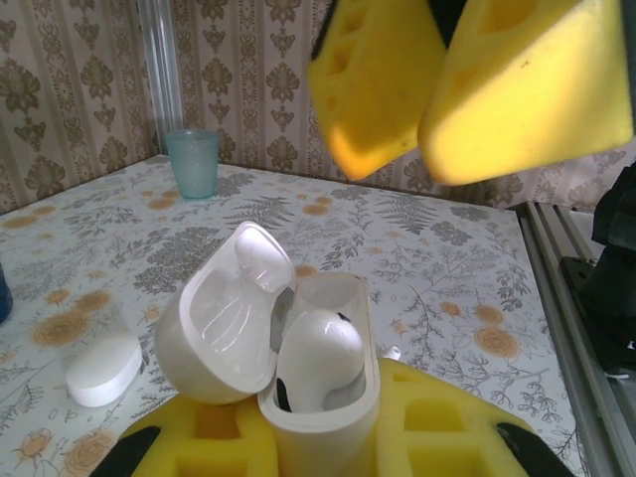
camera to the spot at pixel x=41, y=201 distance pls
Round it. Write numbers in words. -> Fifty-nine centimetres.
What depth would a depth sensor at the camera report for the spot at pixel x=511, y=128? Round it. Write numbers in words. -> Seven centimetres.
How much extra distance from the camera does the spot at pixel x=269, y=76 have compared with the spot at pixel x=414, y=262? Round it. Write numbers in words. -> Twenty-five centimetres.
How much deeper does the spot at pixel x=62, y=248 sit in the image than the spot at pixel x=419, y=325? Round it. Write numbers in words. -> Nine centimetres.
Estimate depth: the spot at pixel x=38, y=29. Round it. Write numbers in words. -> Fifty-six centimetres.
